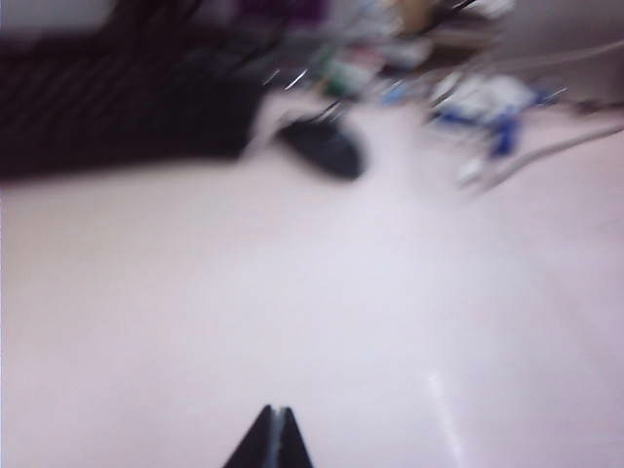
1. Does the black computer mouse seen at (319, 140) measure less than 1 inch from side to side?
no
